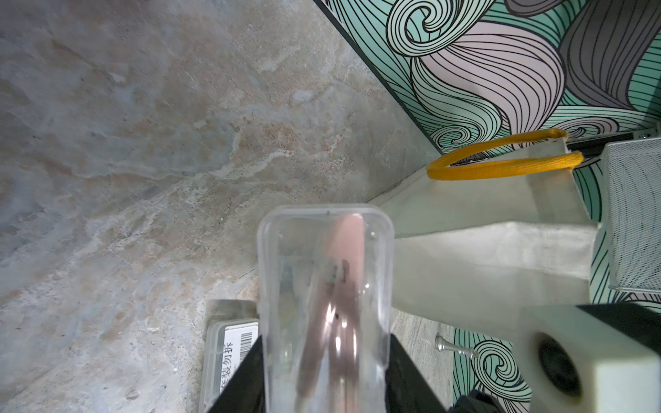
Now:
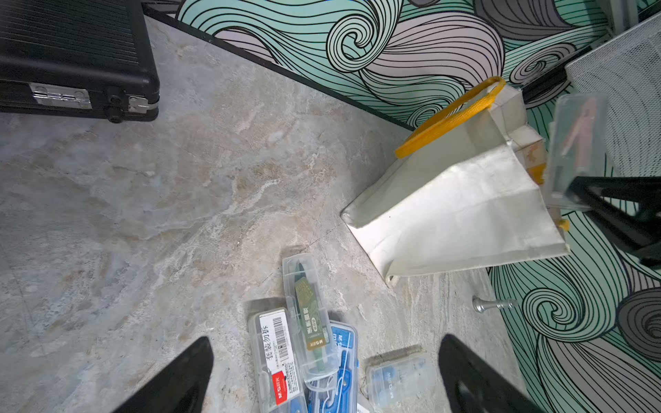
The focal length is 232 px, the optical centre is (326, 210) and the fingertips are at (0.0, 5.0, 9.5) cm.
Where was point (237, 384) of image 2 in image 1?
[171, 408]
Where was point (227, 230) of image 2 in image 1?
[210, 198]
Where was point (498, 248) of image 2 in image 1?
[513, 321]
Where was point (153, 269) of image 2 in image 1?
[84, 227]
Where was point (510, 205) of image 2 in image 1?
[546, 284]
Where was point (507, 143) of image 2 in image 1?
[597, 225]
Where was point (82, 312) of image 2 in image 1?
out of view
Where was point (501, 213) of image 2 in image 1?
[533, 288]
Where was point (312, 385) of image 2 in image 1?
out of view
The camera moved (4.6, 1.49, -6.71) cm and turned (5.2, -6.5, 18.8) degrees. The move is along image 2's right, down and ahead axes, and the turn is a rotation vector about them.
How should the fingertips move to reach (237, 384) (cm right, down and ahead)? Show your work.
Match in image 1: (171, 408)
Lens distortion: small
Without the rotation = (171, 408) rotated by (-5.2, 6.5, -18.8) degrees = (270, 473)
Shift in y = 473 - 384 = 89 px
Pixels from centre = 473 - 210 = 263 px
Depth = (focal length * move down - pixels from centre * move ahead) / shift = (232 * 1.49 - 263 * (-6.71)) / 89 = (345.68 - (-1764.73)) / 89 = 2110.41 / 89 = 23.7 cm
Right of the camera ~ -9.1 cm
Down from the camera ~ 16.6 cm
From the fingertips = (right, down, depth) - fingertips = (-9.1, 16.6, 23.7) - (0.0, 5.0, 9.5) = (-9.1, 11.6, 14.2) cm
Would closing now pinch that exact spot? no
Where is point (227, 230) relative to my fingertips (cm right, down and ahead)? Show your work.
Match in image 1: (210, 198)
Lens distortion: small, but non-square pixels can throw off triangulation
Estimated depth ~ 27.4 cm
Right of the camera ~ -11.7 cm
Down from the camera ~ 2.2 cm
From the fingertips = (right, down, depth) - fingertips = (-11.7, 2.2, 27.4) - (0.0, 5.0, 9.5) = (-11.7, -2.8, 17.9) cm
Would closing now pinch that exact spot? no
